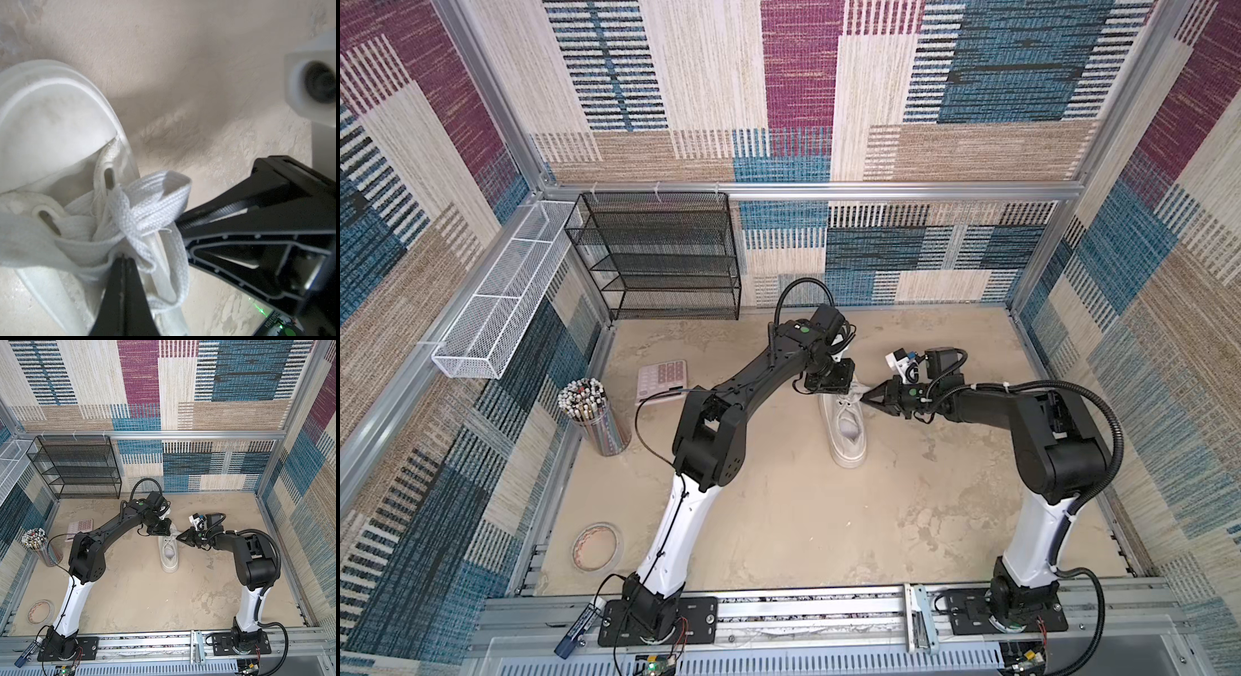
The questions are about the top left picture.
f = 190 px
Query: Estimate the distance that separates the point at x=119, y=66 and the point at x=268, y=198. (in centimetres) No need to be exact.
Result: ~14 centimetres
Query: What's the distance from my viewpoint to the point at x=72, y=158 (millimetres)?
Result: ~87 millimetres
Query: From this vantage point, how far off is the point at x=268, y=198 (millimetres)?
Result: ~134 millimetres
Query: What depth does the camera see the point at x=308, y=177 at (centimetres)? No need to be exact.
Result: ~14 centimetres
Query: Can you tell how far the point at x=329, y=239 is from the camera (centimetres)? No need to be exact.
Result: ~11 centimetres
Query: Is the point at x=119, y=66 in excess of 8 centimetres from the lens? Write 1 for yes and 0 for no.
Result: 1
